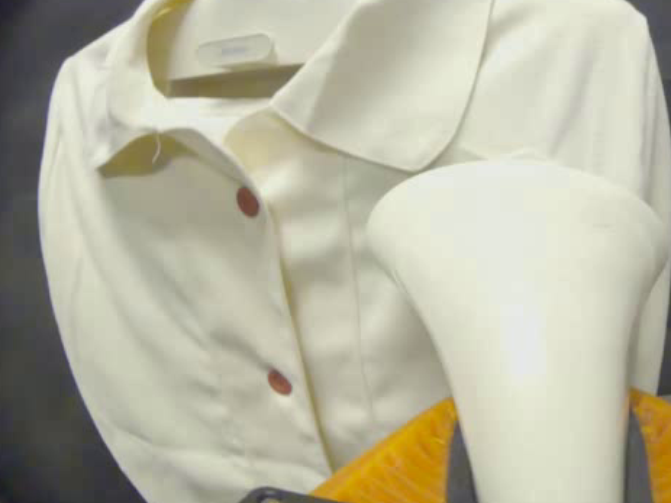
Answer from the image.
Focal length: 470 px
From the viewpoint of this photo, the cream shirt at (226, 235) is 220mm away.
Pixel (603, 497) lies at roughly 82mm from the camera.
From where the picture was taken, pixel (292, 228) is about 200mm away.
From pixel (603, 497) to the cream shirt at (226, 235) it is 189mm.
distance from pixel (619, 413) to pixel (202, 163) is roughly 198mm
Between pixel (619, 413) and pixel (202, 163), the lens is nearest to pixel (619, 413).
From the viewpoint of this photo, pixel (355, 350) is 207mm away.
